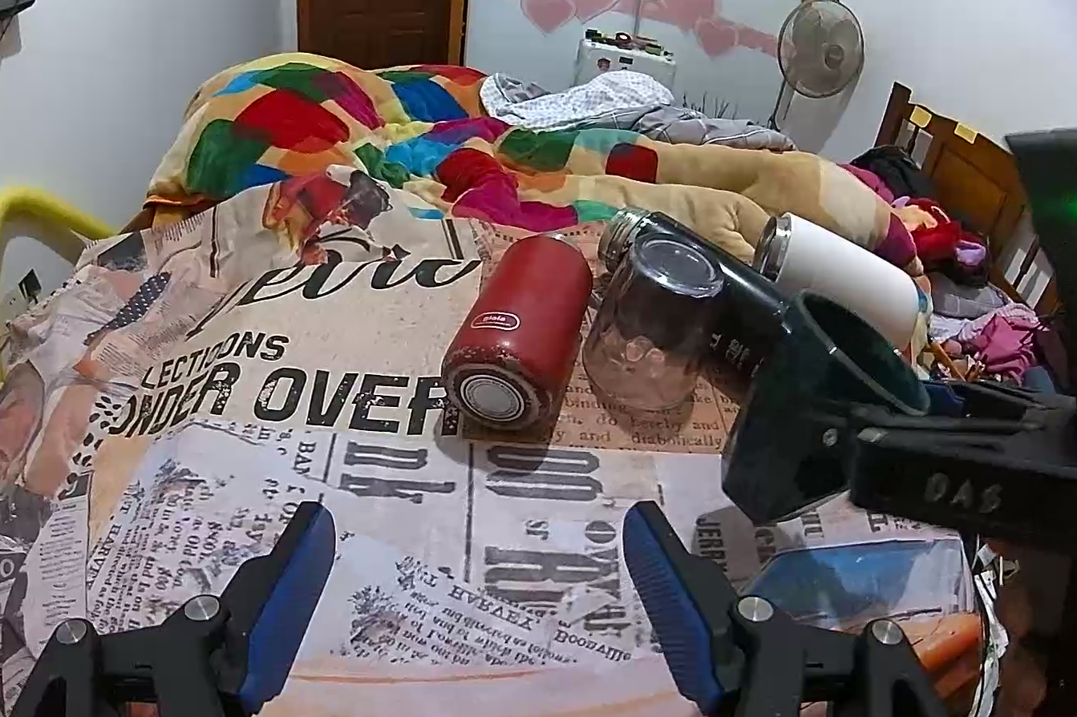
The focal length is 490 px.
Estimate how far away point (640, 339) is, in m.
0.252
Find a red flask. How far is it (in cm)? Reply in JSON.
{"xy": [508, 364], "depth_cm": 22.2}
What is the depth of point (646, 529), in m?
0.098
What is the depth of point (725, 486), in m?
0.176
